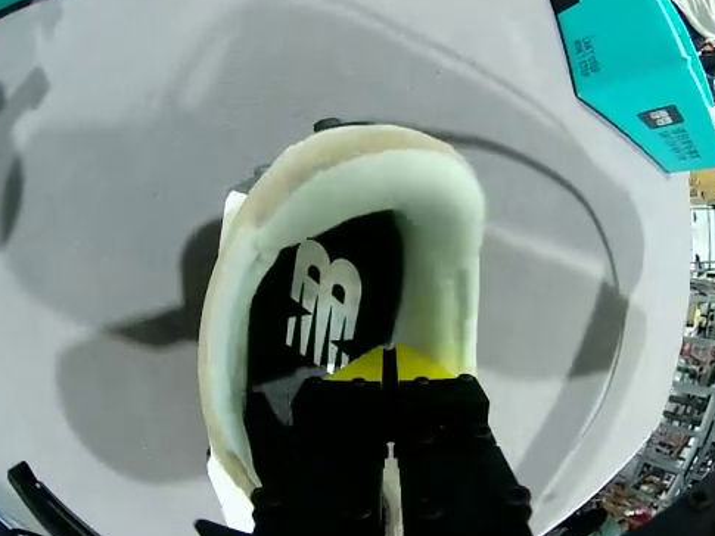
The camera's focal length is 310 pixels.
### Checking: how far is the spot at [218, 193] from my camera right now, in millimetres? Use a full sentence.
The spot at [218, 193] is at a depth of 147 mm.

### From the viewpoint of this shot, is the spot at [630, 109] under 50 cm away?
Yep.

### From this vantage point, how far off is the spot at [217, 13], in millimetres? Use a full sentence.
The estimated depth of the spot at [217, 13] from the camera is 132 mm.

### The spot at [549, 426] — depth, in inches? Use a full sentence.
The range from the camera to the spot at [549, 426] is 9.5 in.

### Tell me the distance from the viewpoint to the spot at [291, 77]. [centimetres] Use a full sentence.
The camera is separated from the spot at [291, 77] by 15.2 cm.

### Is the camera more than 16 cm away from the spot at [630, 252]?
Yep.

